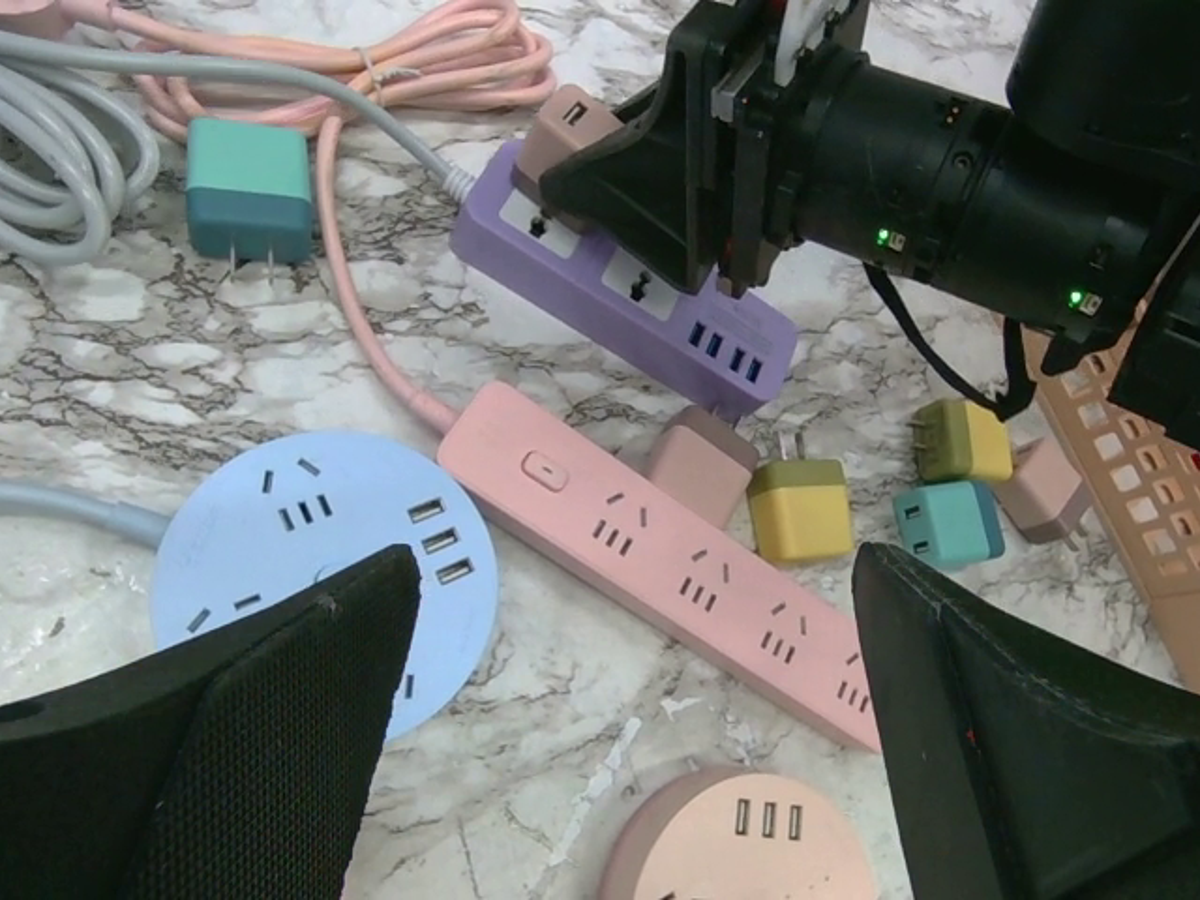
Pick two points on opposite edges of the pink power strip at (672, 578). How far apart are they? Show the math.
Actual size ~ 4.6 cm
Edge pixels: (645, 619), (708, 526)
Apparent size = sqrt((708 - 645)**2 + (619 - 526)**2) = 112 px
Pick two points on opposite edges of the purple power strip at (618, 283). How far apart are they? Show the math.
Actual size ~ 15.6 cm
Edge pixels: (473, 189), (779, 389)
Apparent size = sqrt((779 - 473)**2 + (389 - 189)**2) = 366 px
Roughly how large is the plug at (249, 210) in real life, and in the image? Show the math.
Actual size ~ 5.0 cm
Edge pixels: (249, 122), (249, 259)
Apparent size = 259 - 122 = 137 px
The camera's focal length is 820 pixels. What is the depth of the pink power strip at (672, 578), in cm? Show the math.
Depth = focal length * actual size / apparent size = 820 * 4.6 / 112 = 33.7 cm
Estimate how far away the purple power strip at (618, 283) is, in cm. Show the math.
Depth = focal length * actual size / apparent size = 820 * 15.6 / 366 = 35.0 cm
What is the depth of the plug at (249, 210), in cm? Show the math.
Depth = focal length * actual size / apparent size = 820 * 5.0 / 137 = 29.9 cm
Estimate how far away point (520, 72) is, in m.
0.37
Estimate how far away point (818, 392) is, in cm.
42.1
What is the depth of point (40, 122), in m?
0.26
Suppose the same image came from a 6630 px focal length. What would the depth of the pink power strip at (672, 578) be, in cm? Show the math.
Depth = focal length * actual size / apparent size = 6630 * 4.6 / 112 = 272.3 cm
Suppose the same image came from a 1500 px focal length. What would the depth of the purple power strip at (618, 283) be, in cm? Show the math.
Depth = focal length * actual size / apparent size = 1500 * 15.6 / 366 = 63.9 cm
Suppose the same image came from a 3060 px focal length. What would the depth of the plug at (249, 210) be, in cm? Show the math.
Depth = focal length * actual size / apparent size = 3060 * 5.0 / 137 = 111.7 cm
